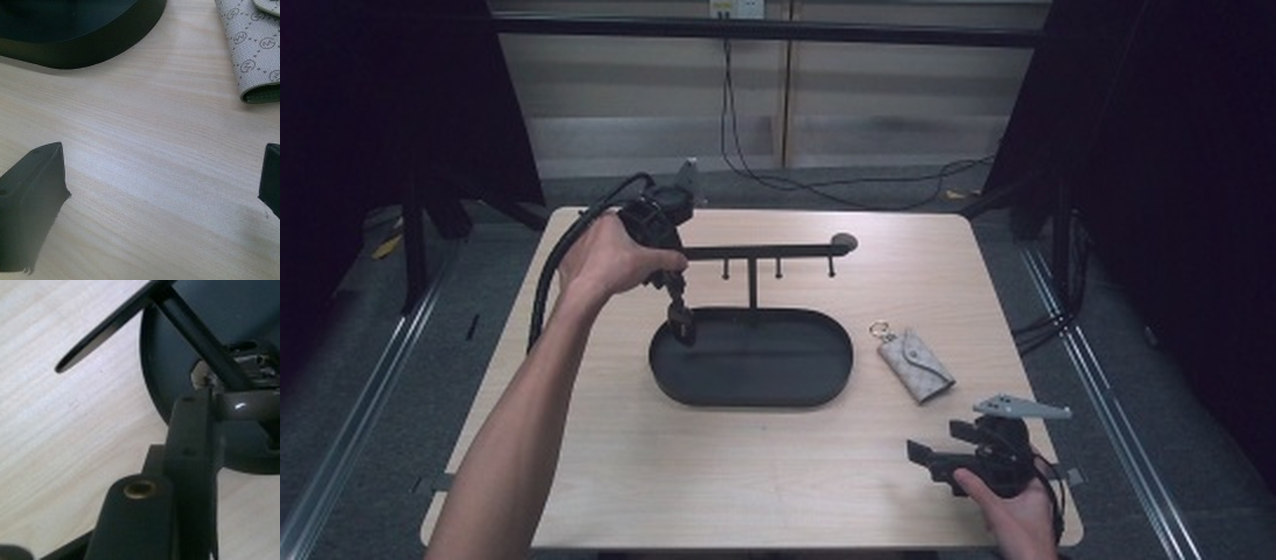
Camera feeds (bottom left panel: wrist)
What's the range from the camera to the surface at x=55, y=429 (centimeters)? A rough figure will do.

Approximately 29 centimeters.

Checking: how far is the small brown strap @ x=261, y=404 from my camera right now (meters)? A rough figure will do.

Approximately 0.10 meters.

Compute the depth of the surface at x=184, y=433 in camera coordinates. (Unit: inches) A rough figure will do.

Approximately 3 inches.

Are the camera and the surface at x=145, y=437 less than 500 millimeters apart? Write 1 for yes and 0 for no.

1

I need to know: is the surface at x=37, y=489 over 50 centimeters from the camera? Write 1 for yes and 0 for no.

0

